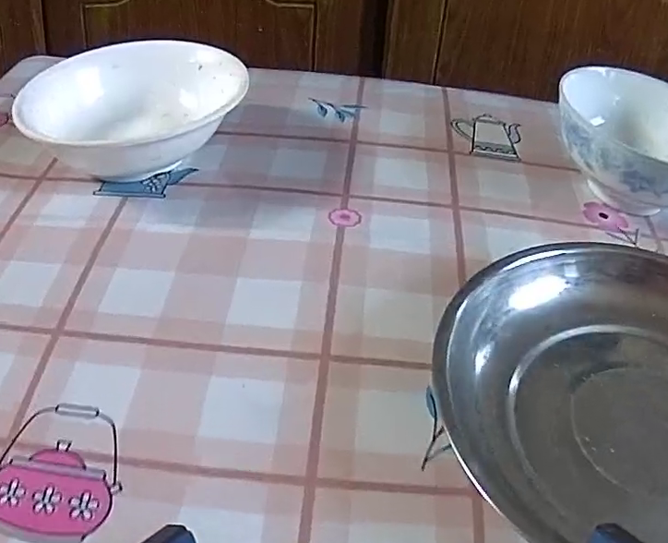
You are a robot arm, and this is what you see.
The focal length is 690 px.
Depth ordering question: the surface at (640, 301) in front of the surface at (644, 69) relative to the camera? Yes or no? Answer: yes
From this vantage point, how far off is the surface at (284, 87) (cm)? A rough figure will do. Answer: Maybe 54 cm.
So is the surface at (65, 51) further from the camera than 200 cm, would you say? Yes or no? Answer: no
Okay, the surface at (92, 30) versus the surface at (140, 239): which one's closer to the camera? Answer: The surface at (140, 239) sits closer.
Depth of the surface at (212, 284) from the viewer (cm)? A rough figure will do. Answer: 36 cm or so.
